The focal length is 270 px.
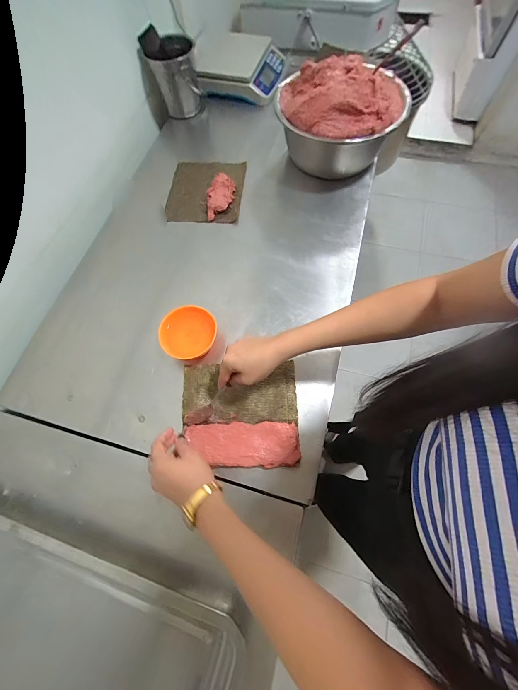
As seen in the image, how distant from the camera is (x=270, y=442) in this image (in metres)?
0.45

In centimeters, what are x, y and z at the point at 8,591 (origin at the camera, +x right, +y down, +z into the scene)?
(-43.0, 42.3, 46.9)

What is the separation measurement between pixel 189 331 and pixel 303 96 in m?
0.55

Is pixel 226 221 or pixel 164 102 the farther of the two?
pixel 164 102

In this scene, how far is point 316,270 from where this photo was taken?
0.58 meters

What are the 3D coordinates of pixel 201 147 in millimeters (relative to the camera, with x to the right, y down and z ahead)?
(-191, -659, 910)

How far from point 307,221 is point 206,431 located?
0.51 metres

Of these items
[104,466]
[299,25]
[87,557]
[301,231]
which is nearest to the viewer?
[87,557]

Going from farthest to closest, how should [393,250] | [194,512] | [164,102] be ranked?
[393,250] > [164,102] > [194,512]

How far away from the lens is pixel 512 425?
0.16 meters

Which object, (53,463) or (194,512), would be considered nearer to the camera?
(194,512)

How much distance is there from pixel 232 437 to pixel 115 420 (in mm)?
213

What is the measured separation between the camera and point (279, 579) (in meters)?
0.25

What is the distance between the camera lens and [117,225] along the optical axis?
64.9 centimetres

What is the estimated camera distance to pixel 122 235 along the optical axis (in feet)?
2.16

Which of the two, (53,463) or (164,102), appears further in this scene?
(164,102)

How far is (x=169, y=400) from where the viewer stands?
489 mm

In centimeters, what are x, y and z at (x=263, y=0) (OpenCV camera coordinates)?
(1.6, -114.2, 90.3)

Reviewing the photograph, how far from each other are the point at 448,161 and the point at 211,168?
67.82 inches

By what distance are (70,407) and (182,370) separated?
21.4cm

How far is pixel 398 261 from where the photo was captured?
4.880 feet

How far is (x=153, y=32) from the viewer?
0.69 metres

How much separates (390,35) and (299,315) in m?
1.26
